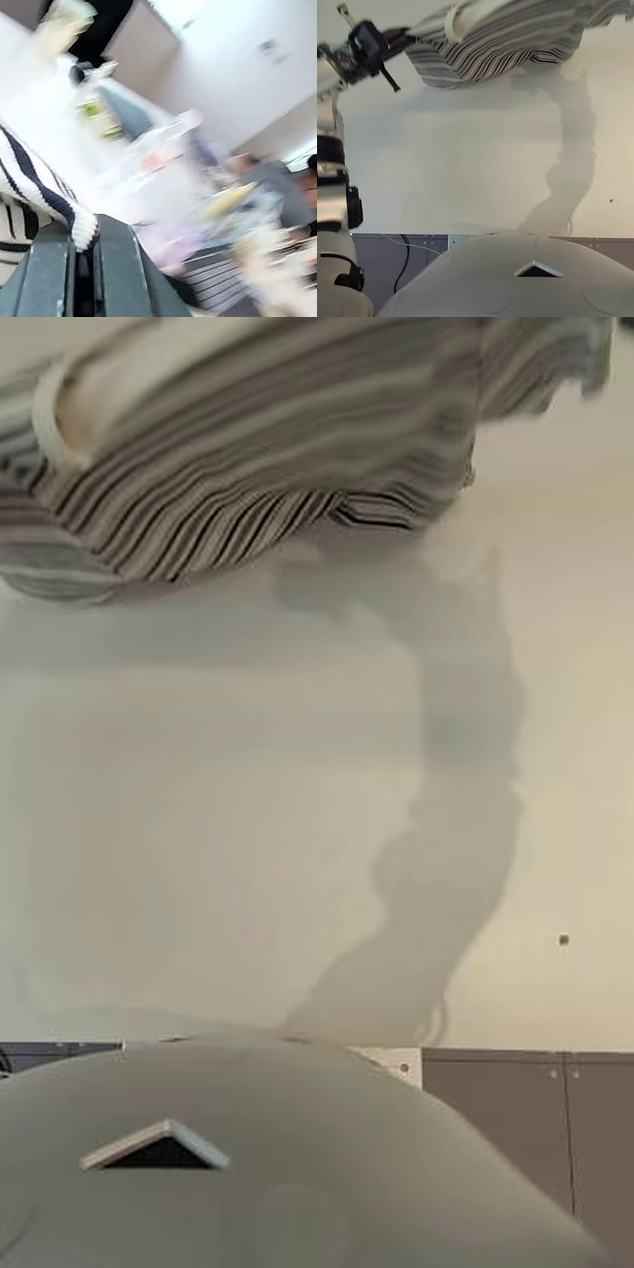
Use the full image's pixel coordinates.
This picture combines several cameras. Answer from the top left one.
### How far is the spot at pixel (43, 248) located from the spot at pixel (90, 116)? Give it in cm. Number only.
80.3

### The spot at pixel (89, 261): more than 11cm from the lens or not?
No.

### What's the spatial distance between the spot at pixel (29, 161) and the spot at pixel (89, 261)? Give it in cm. Number only.
3.1

